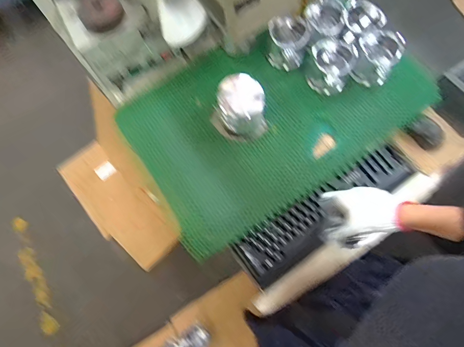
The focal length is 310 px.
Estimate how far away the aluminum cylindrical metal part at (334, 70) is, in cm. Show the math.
Edges: (339, 39), (317, 92)
Actual size: about 13.4 cm
Size in the image = sqrt((339 - 317)^2 + (92 - 39)^2) = 57 px
Distance = focal length * actual size / size in the image = 310 * 13.4 / 57 = 72.9 cm
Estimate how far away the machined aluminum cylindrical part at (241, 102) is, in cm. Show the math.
Edges: (242, 72), (242, 138)
Actual size: about 14.1 cm
Size in the image = 138 - 72 = 66 px
Distance = focal length * actual size / size in the image = 310 * 14.1 / 66 = 66.2 cm
